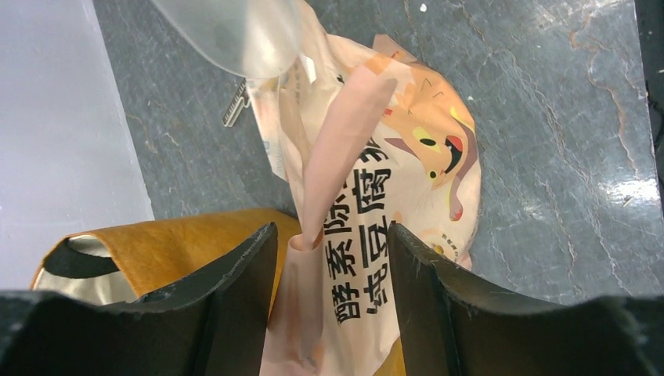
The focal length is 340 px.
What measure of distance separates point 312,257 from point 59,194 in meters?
0.596

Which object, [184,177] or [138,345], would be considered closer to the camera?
[138,345]

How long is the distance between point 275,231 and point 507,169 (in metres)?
0.259

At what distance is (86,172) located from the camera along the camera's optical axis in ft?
1.853

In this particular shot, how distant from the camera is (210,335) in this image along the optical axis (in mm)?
69

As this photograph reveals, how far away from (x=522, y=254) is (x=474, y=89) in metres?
0.165

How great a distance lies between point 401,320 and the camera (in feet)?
0.401

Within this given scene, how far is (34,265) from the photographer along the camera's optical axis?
0.496m

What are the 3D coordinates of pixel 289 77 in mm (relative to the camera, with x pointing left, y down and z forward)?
(27, -62, 187)

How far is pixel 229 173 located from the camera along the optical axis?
503 millimetres

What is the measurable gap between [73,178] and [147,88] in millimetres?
190

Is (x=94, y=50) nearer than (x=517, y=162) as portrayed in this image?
No

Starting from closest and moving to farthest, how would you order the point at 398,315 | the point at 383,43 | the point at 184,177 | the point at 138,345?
the point at 138,345
the point at 398,315
the point at 383,43
the point at 184,177

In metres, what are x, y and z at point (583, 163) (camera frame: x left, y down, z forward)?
(-0.210, -0.022, 0.285)

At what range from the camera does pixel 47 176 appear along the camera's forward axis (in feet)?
1.709

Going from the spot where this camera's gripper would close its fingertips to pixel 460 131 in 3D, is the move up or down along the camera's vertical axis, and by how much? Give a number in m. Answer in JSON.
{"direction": "up", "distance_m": 0.062}

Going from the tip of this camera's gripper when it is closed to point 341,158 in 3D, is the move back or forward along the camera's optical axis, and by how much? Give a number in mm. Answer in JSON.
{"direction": "back", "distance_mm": 33}

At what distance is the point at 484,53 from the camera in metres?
0.305

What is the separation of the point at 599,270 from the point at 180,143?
566 mm

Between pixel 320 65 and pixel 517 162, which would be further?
pixel 517 162

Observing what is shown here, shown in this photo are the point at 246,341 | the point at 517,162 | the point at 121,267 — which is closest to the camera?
the point at 246,341

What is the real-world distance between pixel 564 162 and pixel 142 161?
640 millimetres

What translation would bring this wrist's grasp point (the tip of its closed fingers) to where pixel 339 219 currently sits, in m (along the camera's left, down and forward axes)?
(-0.003, -0.001, 0.042)

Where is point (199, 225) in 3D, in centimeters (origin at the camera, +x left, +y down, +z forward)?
(9.5, 2.5, 23.1)

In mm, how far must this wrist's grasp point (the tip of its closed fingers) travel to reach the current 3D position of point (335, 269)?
52

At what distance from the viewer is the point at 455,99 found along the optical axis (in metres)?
0.268

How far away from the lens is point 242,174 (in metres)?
0.491
